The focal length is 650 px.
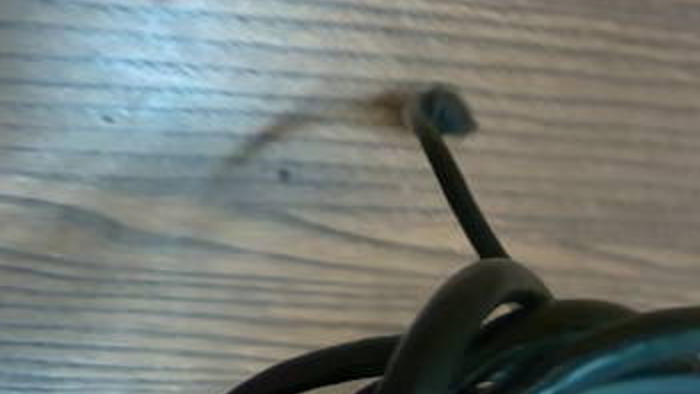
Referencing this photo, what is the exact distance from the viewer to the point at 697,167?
30.8 cm

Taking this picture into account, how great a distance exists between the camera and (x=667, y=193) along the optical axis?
0.30 metres

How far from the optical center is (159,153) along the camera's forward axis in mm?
192

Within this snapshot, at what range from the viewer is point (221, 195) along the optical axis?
0.20m

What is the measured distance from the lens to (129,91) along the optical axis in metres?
0.19

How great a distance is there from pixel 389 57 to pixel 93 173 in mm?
104

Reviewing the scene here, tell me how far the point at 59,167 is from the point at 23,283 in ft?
0.11

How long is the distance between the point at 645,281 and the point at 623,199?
0.142 ft

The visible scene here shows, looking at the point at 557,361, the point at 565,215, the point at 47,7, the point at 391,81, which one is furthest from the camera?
the point at 565,215

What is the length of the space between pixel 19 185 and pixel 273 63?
8.3 cm

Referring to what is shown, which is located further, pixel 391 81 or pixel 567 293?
pixel 567 293

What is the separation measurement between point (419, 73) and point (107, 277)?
0.408 feet

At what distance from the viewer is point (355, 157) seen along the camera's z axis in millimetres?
224

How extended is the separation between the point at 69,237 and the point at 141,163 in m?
0.03

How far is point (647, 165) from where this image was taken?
11.48 inches

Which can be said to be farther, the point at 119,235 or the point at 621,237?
the point at 621,237

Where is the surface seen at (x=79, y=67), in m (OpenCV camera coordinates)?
(-0.076, -0.036, 0.179)

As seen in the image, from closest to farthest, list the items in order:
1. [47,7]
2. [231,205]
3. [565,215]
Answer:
1. [47,7]
2. [231,205]
3. [565,215]

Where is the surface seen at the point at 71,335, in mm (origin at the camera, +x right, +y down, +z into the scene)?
(-83, 41, 187)

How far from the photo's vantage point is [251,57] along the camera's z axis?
7.96 inches

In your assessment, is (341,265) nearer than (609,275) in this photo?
Yes

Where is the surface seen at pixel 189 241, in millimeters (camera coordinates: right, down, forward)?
(-50, 14, 200)

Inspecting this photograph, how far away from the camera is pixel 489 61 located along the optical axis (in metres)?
0.24
